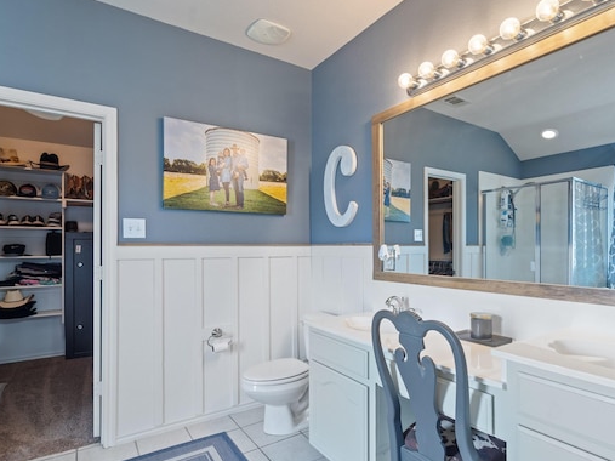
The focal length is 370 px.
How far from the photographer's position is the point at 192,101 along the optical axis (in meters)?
2.63

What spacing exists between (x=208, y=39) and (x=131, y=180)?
1128 millimetres

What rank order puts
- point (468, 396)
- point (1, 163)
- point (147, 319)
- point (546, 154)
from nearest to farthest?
1. point (468, 396)
2. point (546, 154)
3. point (147, 319)
4. point (1, 163)

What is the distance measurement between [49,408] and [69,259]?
5.72ft

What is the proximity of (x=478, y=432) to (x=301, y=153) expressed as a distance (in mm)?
2299

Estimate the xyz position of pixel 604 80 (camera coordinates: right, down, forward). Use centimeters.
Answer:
(111, -56, 132)

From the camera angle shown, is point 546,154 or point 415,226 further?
point 415,226

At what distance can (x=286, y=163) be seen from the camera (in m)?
2.97

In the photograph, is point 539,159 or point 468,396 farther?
point 539,159

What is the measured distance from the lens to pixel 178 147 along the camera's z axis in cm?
254

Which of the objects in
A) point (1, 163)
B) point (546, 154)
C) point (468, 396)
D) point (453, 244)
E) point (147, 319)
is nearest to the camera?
point (468, 396)

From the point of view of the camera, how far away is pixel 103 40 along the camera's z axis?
2377 millimetres

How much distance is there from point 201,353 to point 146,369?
0.34m

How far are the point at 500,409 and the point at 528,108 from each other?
1260 millimetres

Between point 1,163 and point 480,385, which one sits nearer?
point 480,385

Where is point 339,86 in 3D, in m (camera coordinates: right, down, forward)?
(0.24, -1.07, 2.78)

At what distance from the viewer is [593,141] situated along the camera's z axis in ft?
4.43

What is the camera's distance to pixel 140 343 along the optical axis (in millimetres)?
2403

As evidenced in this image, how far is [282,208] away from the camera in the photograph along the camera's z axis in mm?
2929

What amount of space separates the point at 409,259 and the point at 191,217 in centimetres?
148

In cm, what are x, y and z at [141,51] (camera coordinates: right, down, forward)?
(-105, -114, 248)

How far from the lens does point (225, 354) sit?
268cm

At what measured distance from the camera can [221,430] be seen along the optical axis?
2.46 m
